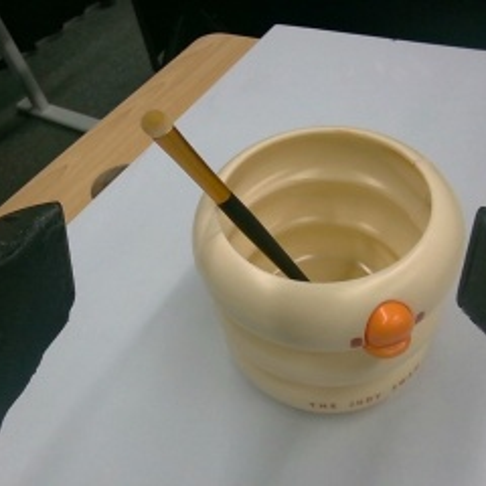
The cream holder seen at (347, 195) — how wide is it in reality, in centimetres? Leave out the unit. 9.2
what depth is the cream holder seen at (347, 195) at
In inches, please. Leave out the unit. 8.5
